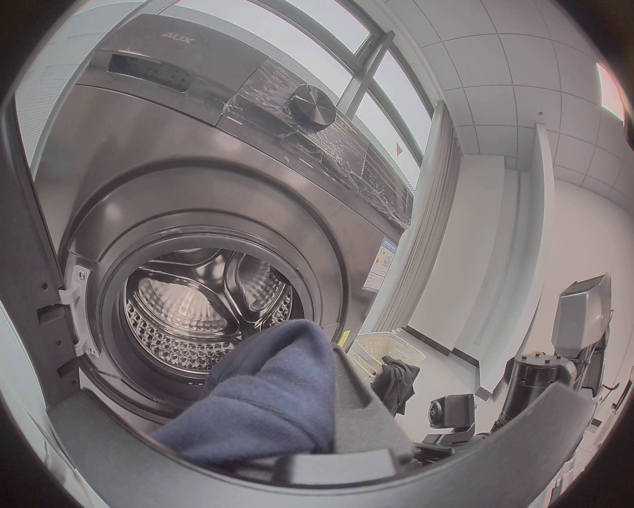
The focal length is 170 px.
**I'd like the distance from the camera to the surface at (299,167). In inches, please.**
7.3 inches

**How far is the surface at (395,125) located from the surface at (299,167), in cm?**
171.9 centimeters

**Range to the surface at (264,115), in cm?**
14.4 centimeters

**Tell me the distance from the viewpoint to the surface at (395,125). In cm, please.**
127.9 centimeters

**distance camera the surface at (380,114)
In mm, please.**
1158 millimeters

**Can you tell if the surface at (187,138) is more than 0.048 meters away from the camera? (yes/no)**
yes

